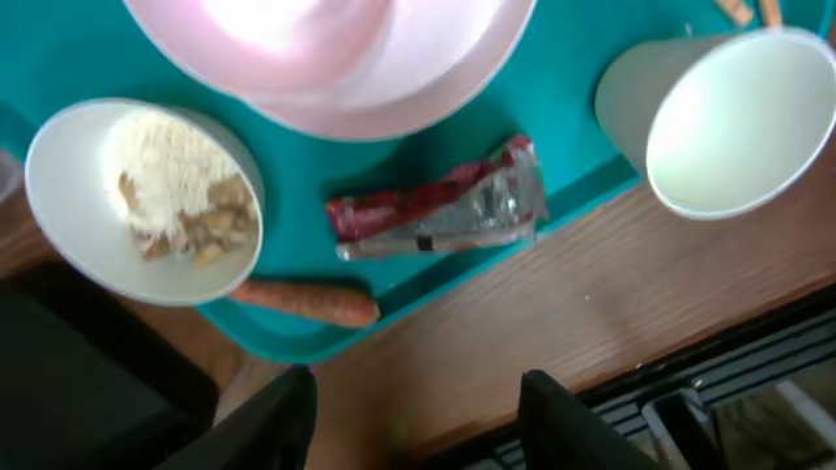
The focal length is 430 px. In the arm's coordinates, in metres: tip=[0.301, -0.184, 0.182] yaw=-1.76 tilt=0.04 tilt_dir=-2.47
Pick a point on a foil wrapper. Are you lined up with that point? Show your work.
Foil wrapper: pixel (480, 209)
Spot straight below the gripper: (410, 151)
Gap right in the picture ~ 0.037 m
Gap up in the picture ~ -0.019 m
Picture right, in the arm's axes = (cos(yaw), sin(yaw)) = (cos(-1.76), sin(-1.76)) = (-0.188, -0.982)
Picture up, in the arm's axes = (-sin(yaw), cos(yaw)) = (0.982, -0.188)
Move = gap right * picture right + gap up * picture up = 0.037 * (-0.188, -0.982) + (-0.019) * (0.982, -0.188) = (-0.026, -0.033) m
New position = tip + move = (0.301, -0.184) + (-0.026, -0.033) = (0.275, -0.217) m
Length of the move = sqrt((-0.026)**2 + (-0.033)**2) = 0.042 m
Lined up (within 0.02 m)? 0.042 >= 0.02, so no
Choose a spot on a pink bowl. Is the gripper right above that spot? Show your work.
Pink bowl: pixel (268, 50)
Spot straight below the gripper: (410, 151)
Gap right in the picture ~ -0.075 m
Gap up in the picture ~ 0.058 m
Picture right, in the arm's axes = (cos(yaw), sin(yaw)) = (cos(-1.76), sin(-1.76)) = (-0.188, -0.982)
Picture up, in the arm's axes = (-sin(yaw), cos(yaw)) = (0.982, -0.188)
Move = gap right * picture right + gap up * picture up = -0.075 * (-0.188, -0.982) + 0.058 * (0.982, -0.188) = (0.071, 0.063) m
New position = tip + move = (0.301, -0.184) + (0.071, 0.063) = (0.372, -0.121) m
Length of the move = sqrt(0.071**2 + 0.063**2) = 0.095 m
Lined up (within 0.02 m)? 0.095 >= 0.02, so no
